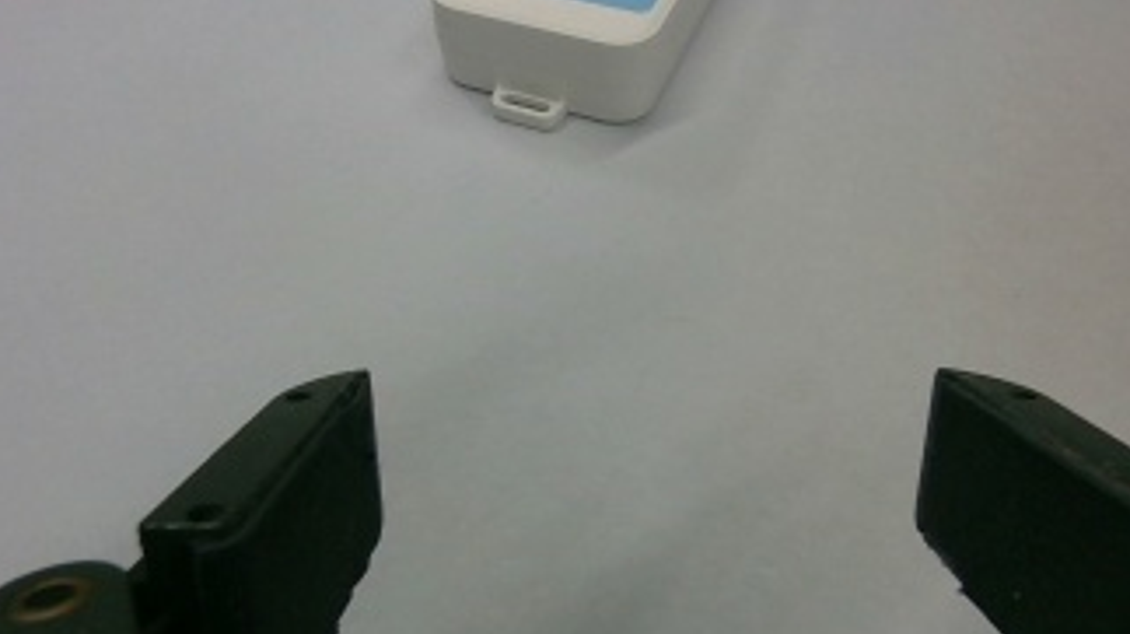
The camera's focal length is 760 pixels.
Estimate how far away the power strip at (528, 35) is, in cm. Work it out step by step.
True span ≈ 7.7 cm
Edges: (439, 35), (690, 35)
Apparent span = 690 - 439 = 251 px
Depth = focal length · true span / apparent span = 760 · 7.7 / 251 = 23.3 cm
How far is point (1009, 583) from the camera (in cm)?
8.3
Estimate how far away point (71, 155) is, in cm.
22.5
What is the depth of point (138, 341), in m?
0.189
